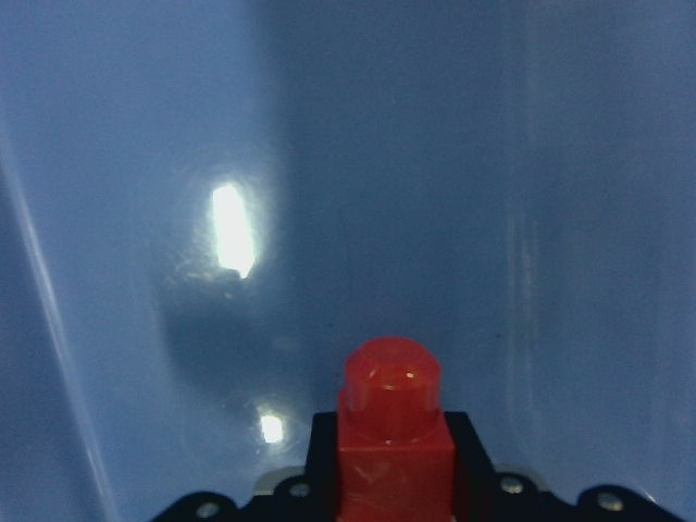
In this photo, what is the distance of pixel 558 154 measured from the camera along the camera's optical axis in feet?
0.487

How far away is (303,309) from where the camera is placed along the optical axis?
0.152 metres

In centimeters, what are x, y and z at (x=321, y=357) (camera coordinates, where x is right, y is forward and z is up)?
(-0.9, 15.7, -2.9)

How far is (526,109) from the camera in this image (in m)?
0.144

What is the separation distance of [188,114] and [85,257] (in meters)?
0.049

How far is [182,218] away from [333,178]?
44 mm

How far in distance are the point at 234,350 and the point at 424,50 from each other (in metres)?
0.102

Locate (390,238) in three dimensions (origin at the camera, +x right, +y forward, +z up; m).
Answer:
(0.012, 0.150, 0.007)

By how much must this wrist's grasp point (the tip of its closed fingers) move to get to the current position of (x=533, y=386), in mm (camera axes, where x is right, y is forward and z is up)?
(48, 8, 16)

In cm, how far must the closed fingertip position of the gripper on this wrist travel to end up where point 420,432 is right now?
3.3

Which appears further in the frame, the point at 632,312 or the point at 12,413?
the point at 632,312

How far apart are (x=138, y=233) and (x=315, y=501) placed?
0.085m

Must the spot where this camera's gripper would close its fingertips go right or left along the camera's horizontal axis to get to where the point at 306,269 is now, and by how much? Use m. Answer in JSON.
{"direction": "left", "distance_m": 0.026}

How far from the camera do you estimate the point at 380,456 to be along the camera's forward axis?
0.414ft

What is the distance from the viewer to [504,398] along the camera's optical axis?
168 millimetres

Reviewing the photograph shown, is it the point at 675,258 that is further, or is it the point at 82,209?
the point at 675,258

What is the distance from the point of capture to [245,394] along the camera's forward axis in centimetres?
15.7

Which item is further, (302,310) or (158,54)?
(302,310)

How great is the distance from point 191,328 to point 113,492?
6.1cm

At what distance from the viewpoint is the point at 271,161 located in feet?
0.459

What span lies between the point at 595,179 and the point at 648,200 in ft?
0.064

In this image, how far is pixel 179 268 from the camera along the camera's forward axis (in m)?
0.145

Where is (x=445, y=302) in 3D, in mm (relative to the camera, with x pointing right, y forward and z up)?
(29, 157, -12)

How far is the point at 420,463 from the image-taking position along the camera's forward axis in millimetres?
127

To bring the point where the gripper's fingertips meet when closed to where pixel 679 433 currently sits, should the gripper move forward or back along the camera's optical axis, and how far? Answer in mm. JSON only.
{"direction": "forward", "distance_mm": 19}
